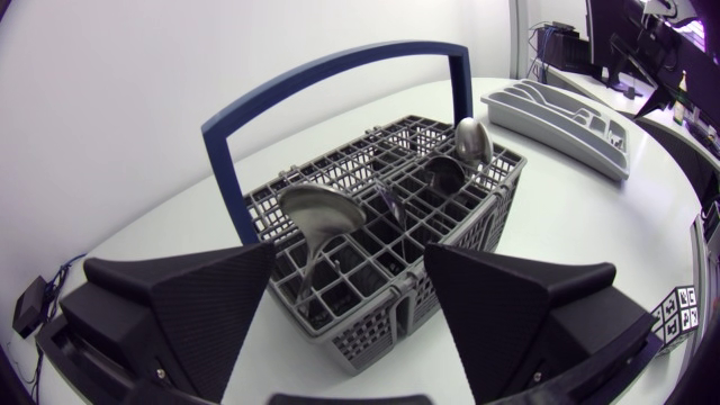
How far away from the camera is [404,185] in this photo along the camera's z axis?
0.609 feet

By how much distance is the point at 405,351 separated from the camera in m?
0.19

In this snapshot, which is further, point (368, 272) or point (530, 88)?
point (530, 88)

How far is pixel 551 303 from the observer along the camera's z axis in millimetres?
37

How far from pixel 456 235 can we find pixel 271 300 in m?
0.21

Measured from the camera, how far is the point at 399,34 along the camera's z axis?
0.67 m

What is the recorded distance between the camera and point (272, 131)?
58.4 cm

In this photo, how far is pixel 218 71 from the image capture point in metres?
0.45

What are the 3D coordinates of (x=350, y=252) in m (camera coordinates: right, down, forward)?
(0.001, 0.040, 0.143)

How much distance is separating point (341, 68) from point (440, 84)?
73.9 cm

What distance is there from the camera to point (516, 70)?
0.75 meters

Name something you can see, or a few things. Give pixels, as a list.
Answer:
- blue hoop handle [338, 64]

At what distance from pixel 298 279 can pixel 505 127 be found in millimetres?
519

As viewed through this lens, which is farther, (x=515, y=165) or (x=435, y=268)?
(x=515, y=165)

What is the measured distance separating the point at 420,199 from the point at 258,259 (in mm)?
115

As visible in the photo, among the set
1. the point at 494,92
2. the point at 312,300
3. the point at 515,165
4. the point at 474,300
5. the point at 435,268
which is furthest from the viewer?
the point at 494,92

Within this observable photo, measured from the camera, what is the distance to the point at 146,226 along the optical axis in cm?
40.0

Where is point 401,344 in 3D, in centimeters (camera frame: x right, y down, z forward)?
(4.6, 14.4, 19.2)
